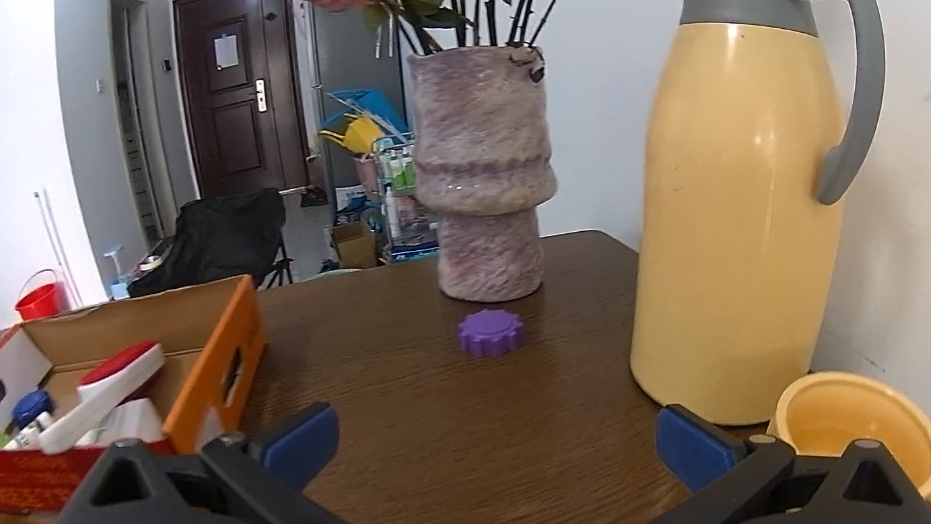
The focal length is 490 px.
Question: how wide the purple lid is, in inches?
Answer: To fit around the purple lid, the fingers should spread 2.1 inches.

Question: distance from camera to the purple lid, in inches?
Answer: The depth of the purple lid is 15.8 inches.

